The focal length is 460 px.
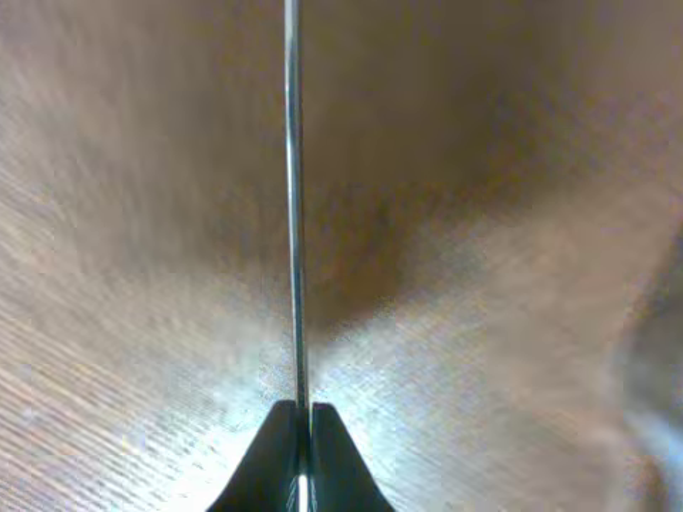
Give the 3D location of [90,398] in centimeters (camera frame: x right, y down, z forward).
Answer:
(-6.7, 3.8, 11.8)

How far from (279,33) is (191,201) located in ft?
0.15

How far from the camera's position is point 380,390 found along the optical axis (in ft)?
0.40

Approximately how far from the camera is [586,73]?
11.1 cm

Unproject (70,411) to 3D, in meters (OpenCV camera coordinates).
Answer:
(-0.073, 0.042, 0.118)

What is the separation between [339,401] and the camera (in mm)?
122

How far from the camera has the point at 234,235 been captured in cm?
11.3

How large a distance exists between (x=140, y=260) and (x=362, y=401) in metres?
0.07

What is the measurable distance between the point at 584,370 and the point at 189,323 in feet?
0.34

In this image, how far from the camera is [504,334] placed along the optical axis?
122 mm

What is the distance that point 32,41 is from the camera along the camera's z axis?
102 millimetres

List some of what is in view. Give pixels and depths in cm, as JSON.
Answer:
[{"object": "thin metal utensil", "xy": [293, 214], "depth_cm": 11.2}]

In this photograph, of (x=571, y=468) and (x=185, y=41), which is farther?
(x=571, y=468)

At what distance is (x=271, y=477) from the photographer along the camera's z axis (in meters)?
0.06

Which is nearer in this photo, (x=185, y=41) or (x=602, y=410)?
(x=185, y=41)

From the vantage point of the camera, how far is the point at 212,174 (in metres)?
0.11

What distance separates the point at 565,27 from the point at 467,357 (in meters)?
0.08
